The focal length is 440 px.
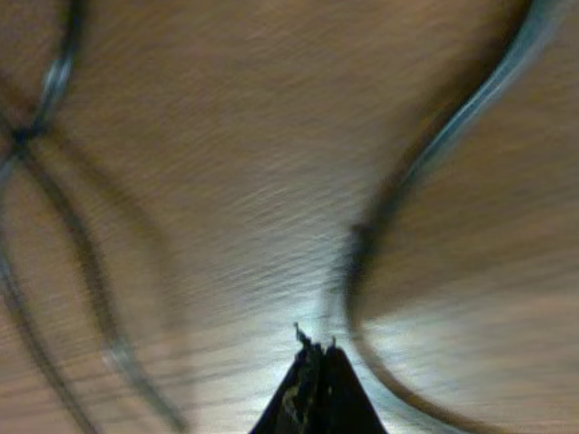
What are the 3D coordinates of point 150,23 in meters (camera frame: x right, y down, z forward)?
(-0.029, -0.041, 0.094)

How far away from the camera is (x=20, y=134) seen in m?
0.13

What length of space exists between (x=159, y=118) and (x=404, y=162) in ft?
0.19

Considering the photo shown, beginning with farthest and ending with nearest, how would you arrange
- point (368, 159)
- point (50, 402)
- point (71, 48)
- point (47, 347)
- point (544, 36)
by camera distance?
1. point (50, 402)
2. point (47, 347)
3. point (71, 48)
4. point (368, 159)
5. point (544, 36)

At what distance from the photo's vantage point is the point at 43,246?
0.15m

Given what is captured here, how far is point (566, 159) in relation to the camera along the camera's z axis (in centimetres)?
6.9

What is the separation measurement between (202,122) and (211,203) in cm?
2.0

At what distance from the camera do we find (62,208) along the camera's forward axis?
13.5 cm

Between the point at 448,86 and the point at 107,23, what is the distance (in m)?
0.07

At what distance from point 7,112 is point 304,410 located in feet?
0.38

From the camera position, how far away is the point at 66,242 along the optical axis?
0.464 ft

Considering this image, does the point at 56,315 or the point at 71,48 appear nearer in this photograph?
the point at 71,48

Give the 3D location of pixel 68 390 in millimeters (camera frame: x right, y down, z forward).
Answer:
(-90, 72, 187)

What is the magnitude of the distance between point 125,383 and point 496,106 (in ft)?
0.51

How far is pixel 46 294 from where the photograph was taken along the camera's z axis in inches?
6.33

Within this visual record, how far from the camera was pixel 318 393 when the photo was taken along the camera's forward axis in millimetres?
71

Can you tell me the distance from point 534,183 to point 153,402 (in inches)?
5.84

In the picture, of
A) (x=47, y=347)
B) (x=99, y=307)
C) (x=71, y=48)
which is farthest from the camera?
(x=47, y=347)

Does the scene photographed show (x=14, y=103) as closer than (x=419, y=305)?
No

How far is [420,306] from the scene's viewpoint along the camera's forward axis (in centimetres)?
9.5

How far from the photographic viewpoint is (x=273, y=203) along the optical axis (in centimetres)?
10.0

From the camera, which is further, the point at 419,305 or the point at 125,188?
the point at 125,188

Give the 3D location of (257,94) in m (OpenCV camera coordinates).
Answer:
(-0.006, -0.025, 0.090)
